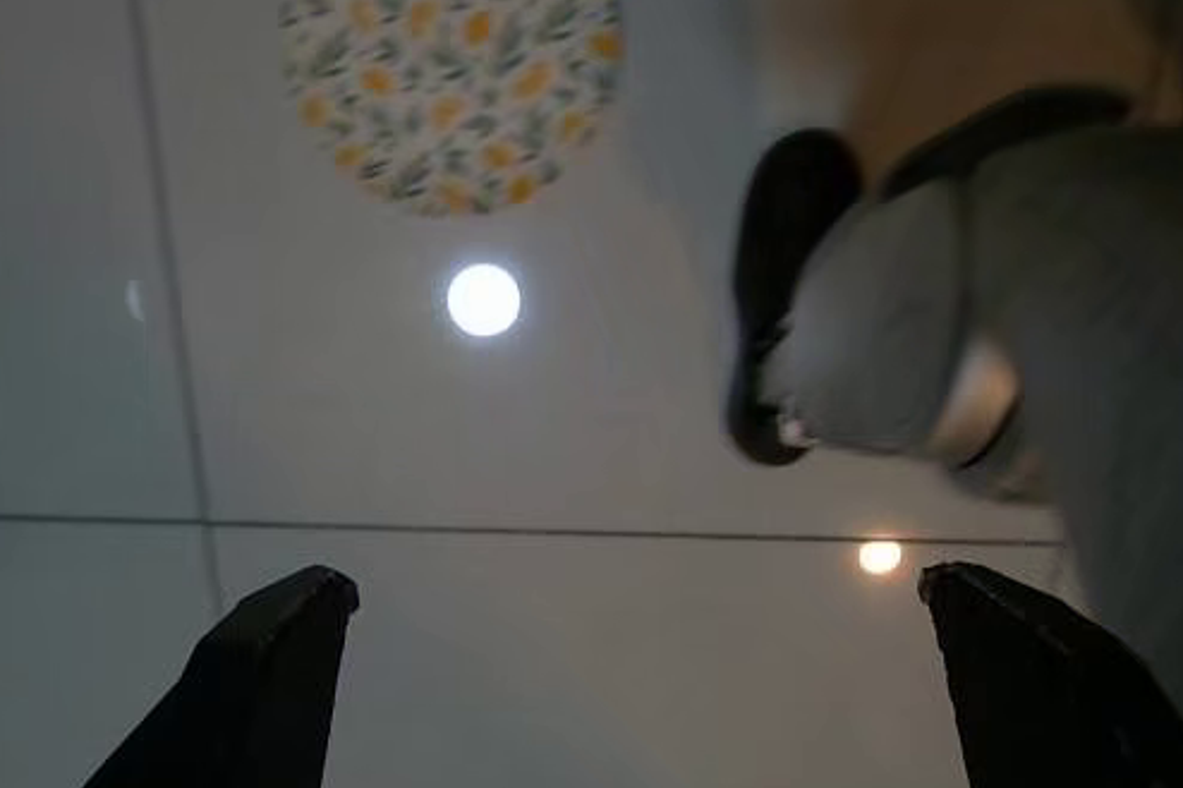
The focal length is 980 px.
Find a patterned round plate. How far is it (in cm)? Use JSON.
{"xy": [451, 22], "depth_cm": 56.5}
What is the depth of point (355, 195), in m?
0.601
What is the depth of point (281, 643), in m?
0.086
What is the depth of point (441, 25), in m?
0.566
